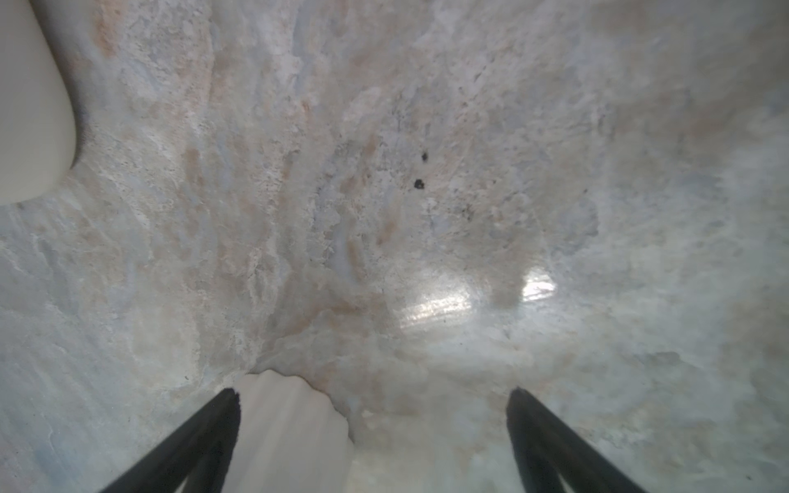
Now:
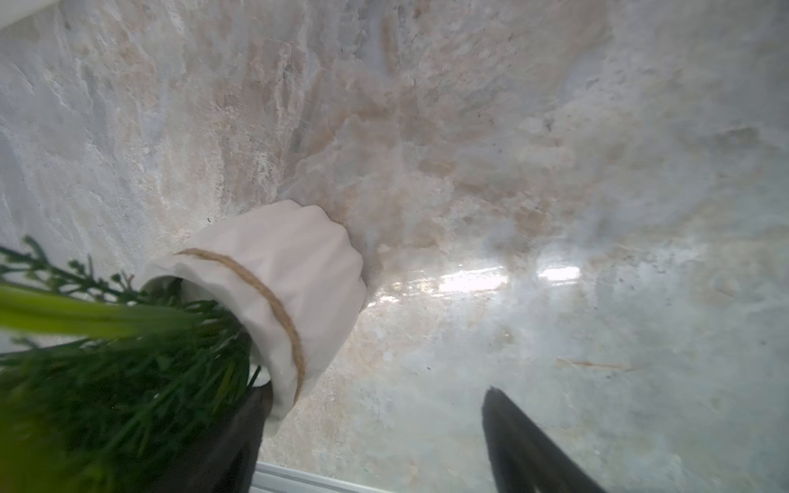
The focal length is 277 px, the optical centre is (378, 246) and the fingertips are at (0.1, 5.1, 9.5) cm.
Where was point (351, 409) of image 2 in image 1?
out of view
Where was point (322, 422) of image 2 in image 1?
out of view
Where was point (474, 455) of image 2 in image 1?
out of view
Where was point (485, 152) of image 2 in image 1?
[454, 349]
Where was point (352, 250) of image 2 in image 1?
[337, 416]
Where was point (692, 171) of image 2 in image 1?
[631, 377]
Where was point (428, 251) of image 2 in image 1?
[410, 419]
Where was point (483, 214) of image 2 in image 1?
[457, 394]
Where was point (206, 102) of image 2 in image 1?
[177, 283]
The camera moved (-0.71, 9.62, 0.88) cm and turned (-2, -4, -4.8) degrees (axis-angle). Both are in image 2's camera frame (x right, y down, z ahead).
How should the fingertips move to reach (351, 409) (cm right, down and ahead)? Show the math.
In image 1: out of view, so can't triangulate
Depth by eye: about 24.7 cm
Right of the camera: about -2.4 cm
Down from the camera: about 13.5 cm
From the fingertips = (right, down, depth) - fingertips = (-2.4, 13.5, 24.7) - (0.1, 5.1, 9.5) = (-2.5, 8.4, 15.2) cm
Is that point where the fingertips would close? no
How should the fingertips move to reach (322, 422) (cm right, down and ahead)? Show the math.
In image 1: out of view, so can't triangulate
Depth by eye: about 26.7 cm
Right of the camera: about -5.3 cm
Down from the camera: about 15.7 cm
From the fingertips = (right, down, depth) - fingertips = (-5.3, 15.7, 26.7) - (0.1, 5.1, 9.5) = (-5.4, 10.6, 17.2) cm
Is that point where the fingertips would close? no
